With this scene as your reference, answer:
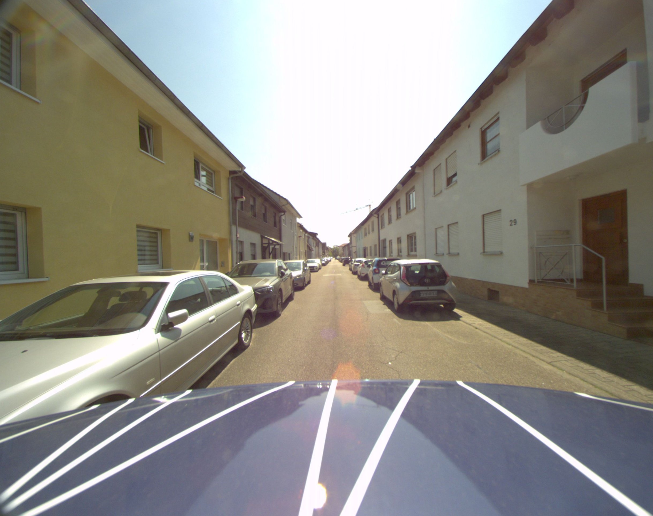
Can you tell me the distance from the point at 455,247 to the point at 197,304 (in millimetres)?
9538

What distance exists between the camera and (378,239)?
85.5ft

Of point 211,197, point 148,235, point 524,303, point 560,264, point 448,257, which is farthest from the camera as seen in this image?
point 448,257

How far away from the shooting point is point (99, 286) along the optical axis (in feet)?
16.5

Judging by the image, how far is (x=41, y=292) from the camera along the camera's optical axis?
160 inches

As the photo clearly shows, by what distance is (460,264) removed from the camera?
9.23 metres

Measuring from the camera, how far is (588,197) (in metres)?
5.50

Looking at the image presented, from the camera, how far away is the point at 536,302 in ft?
18.5

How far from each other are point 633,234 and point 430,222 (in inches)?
296

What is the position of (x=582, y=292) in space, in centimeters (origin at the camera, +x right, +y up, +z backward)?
(625, -85, -568)

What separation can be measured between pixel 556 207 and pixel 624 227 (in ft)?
4.08

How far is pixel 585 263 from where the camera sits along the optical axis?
5.71 meters

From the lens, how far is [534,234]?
5.81m

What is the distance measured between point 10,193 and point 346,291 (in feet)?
33.4

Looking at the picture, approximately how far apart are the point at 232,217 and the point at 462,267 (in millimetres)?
10198

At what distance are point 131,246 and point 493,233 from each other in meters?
9.77

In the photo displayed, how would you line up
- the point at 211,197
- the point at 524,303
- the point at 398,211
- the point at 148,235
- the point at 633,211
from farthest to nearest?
the point at 398,211 → the point at 211,197 → the point at 148,235 → the point at 524,303 → the point at 633,211

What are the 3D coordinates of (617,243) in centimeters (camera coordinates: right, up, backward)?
(624, 30, -498)

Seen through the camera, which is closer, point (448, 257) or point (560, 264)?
point (560, 264)

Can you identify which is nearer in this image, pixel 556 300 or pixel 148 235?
pixel 556 300

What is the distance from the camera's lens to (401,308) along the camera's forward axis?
6358 millimetres

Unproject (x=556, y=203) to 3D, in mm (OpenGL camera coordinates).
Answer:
(5689, 1350, -5783)

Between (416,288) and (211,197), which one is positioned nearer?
(416,288)
